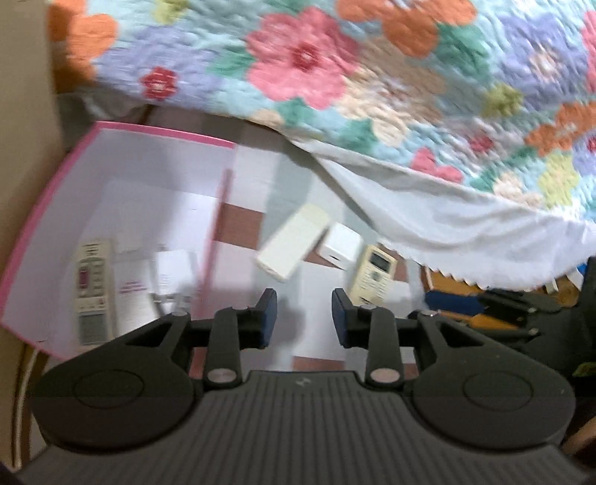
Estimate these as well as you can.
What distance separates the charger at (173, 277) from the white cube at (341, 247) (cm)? The distance is about 22.7 cm.
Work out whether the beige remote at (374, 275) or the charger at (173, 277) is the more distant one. The farther one is the beige remote.
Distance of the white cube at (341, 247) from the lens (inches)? I'd say 15.4 in.
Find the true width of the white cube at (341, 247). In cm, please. My estimate is 5.7 cm.
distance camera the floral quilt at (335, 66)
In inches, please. Somewhere near 13.3 in.
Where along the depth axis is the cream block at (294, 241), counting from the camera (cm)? It's 38.7 cm away.
